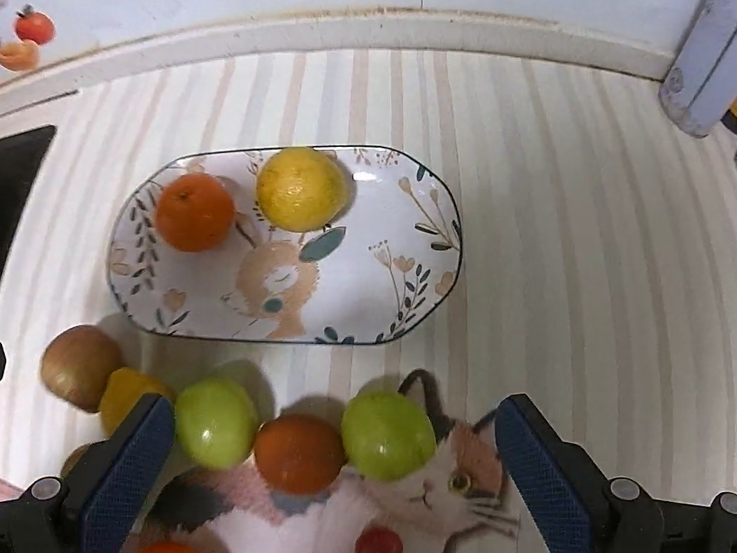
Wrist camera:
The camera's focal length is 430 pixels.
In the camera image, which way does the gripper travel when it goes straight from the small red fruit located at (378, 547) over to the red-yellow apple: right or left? Left
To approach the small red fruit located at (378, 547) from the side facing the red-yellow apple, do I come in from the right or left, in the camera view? Left
